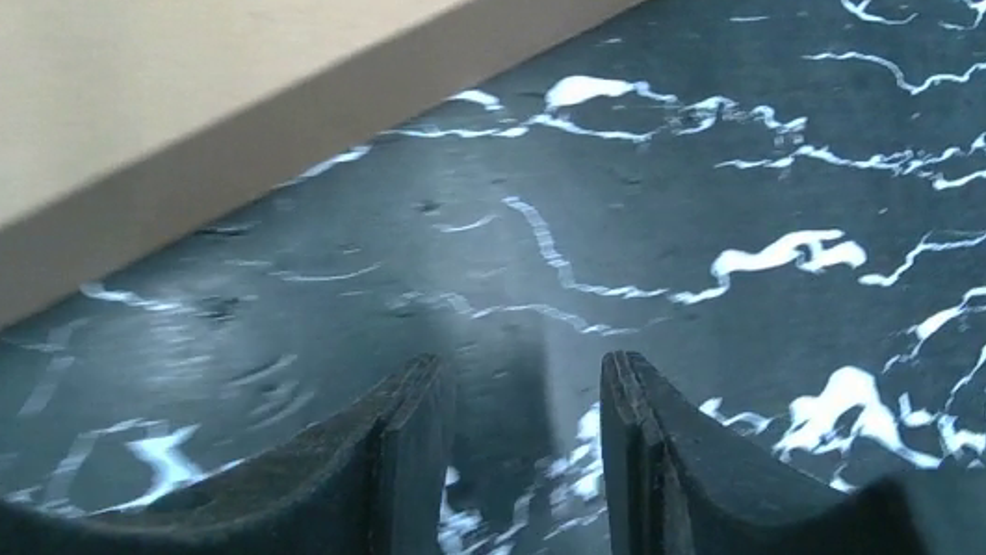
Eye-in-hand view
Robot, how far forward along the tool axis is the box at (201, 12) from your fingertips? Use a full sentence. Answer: In the pointing direction, the distance still to close between the jaws and the box is 5.3 cm.
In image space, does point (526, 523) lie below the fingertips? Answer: Yes.
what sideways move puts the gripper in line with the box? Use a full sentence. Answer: The lateral shift required before the jaws line up with the box is 6.3 cm to the left.
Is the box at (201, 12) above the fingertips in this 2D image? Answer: Yes.
